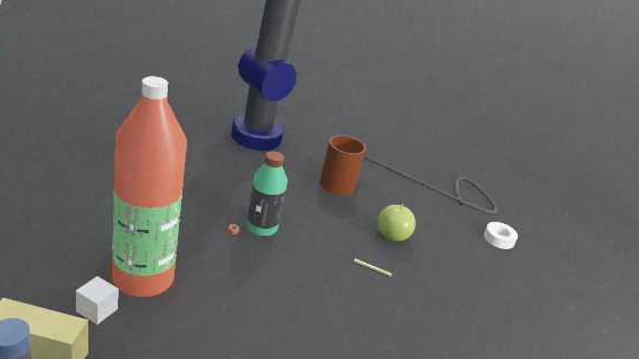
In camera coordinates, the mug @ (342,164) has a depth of 1.158 m.
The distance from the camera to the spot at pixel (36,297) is 0.820 m.
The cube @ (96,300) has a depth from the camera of 0.787 m.
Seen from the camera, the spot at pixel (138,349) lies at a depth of 0.781 m.
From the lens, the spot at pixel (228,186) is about 1.142 m away.
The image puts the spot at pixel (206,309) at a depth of 0.864 m.
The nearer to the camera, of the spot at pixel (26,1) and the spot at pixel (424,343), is the spot at pixel (424,343).
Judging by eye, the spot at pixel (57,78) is 1.369 m from the camera.
